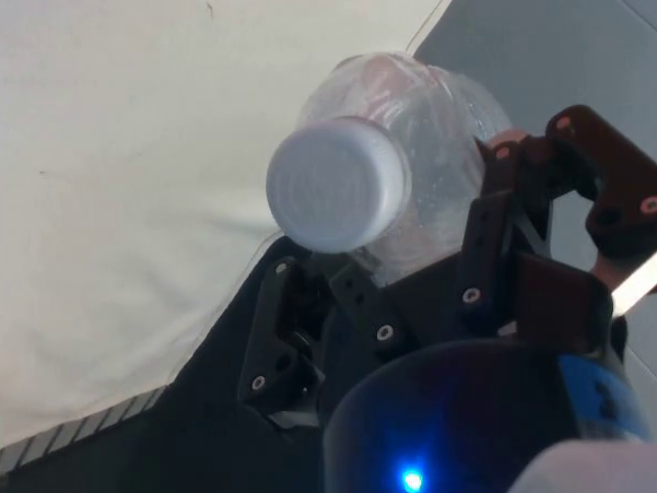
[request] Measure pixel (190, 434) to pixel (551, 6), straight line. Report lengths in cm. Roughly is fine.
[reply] 92 centimetres
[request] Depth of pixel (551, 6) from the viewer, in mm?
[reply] 1135 millimetres
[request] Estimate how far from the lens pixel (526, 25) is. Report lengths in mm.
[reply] 1166 millimetres
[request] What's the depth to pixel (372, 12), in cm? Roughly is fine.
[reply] 57 centimetres
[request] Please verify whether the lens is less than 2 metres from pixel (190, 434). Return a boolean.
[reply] True
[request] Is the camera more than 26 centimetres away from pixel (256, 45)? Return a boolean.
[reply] True
